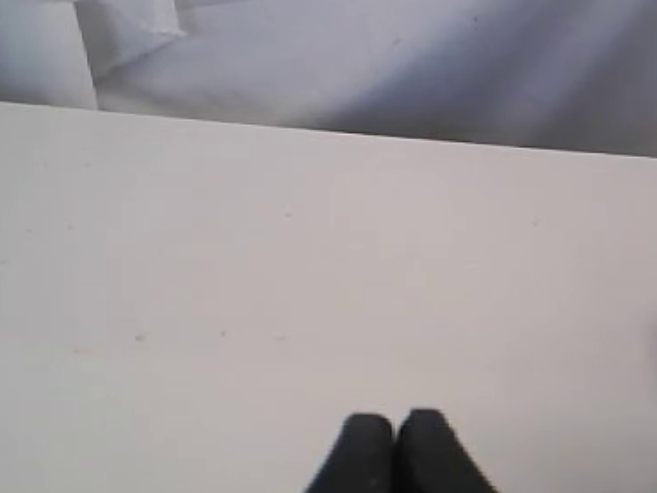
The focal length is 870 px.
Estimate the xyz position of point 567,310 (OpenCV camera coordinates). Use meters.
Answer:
(0.135, 0.036, 0.486)

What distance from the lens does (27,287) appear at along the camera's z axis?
0.50 m

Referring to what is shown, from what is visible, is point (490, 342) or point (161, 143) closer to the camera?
point (490, 342)

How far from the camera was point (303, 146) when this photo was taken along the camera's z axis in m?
0.67

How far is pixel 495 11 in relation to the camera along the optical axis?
802 mm

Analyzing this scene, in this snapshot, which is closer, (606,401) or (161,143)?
(606,401)

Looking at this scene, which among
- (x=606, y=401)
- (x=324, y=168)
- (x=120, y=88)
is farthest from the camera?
(x=120, y=88)

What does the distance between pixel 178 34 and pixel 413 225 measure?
1.297 ft

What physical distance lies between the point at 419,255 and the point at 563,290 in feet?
0.29

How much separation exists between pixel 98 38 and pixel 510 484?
2.135 ft

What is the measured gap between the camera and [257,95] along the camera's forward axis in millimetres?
883

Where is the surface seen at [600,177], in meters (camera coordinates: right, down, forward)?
(0.201, -0.051, 0.637)

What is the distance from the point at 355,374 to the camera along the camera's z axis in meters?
0.44

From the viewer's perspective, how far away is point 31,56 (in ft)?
2.69

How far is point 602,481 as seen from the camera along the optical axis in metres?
0.37

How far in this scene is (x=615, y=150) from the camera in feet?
2.86

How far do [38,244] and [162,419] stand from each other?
0.601 feet

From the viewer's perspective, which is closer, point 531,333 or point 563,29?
point 531,333

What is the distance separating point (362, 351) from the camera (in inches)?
17.82

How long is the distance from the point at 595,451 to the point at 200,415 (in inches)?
7.18

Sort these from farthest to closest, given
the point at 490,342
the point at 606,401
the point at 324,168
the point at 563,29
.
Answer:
the point at 563,29 > the point at 324,168 > the point at 490,342 > the point at 606,401

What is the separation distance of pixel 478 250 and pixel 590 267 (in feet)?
0.23

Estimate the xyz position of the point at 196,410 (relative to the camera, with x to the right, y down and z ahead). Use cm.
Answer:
(-6.1, 7.7, 41.3)
